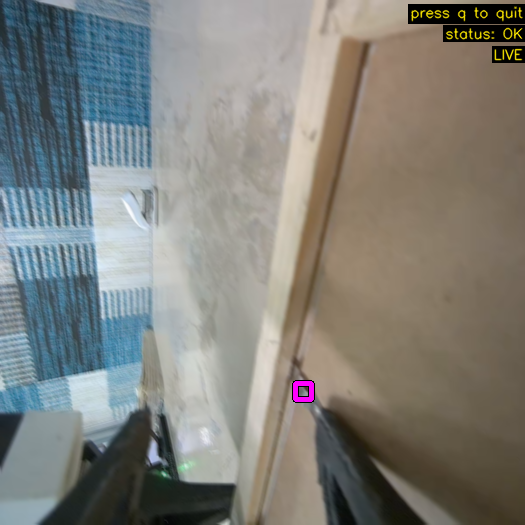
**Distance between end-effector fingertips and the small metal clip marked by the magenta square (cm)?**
3.2

